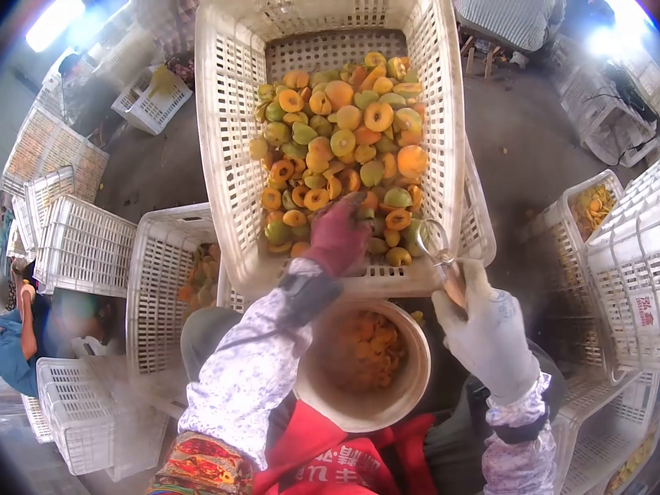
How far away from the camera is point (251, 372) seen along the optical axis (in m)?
0.234

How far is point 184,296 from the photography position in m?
0.724

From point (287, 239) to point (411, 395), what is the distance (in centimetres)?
39.9

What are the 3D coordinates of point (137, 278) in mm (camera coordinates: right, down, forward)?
(-537, 77, 551)

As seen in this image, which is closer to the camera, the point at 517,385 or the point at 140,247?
the point at 517,385

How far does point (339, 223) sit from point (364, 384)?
0.442 metres

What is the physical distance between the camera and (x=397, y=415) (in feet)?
1.261

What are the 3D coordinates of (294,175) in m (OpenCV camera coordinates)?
(-0.073, -0.149, 0.505)

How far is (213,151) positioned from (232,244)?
0.152m

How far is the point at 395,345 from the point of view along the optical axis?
57.5 cm

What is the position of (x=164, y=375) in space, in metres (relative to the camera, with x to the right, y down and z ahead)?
(-0.515, 0.379, 0.582)

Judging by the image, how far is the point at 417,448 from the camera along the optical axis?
0.886 ft

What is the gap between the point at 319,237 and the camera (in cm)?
38.1

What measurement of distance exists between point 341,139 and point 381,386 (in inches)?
22.67

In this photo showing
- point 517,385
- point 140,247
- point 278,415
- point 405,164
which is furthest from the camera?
point 140,247

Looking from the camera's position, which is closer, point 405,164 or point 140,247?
point 405,164

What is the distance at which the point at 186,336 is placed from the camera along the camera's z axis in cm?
30.3

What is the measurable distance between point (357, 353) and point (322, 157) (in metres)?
0.450

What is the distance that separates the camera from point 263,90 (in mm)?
439

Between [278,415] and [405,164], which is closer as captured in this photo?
[278,415]

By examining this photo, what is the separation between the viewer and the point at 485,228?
402 mm

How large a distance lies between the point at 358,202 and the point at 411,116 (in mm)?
167

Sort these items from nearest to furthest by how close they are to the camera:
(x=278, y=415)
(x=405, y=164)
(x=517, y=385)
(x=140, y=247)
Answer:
(x=517, y=385) < (x=278, y=415) < (x=405, y=164) < (x=140, y=247)
